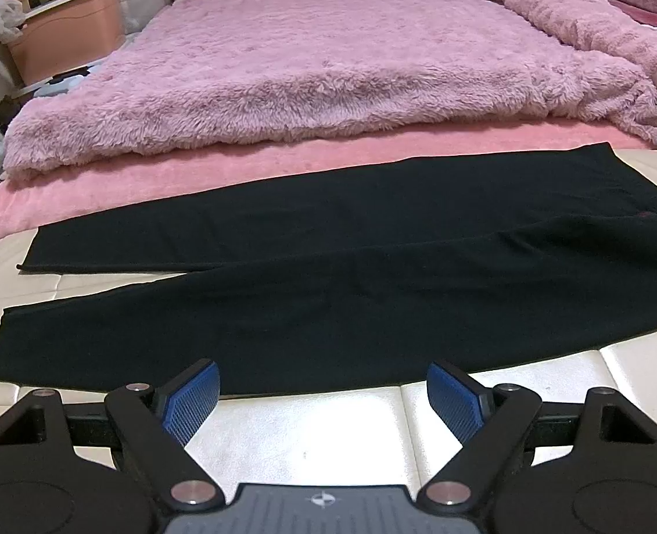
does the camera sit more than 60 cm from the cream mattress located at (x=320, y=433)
No.
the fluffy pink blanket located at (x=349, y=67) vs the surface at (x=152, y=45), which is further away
The surface at (x=152, y=45).
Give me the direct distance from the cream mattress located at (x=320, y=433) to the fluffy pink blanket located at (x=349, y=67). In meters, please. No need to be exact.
0.53 m.
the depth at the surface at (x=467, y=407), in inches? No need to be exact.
4 in.
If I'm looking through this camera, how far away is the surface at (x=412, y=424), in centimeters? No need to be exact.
32 cm.
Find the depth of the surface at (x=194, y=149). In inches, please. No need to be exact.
25 in.
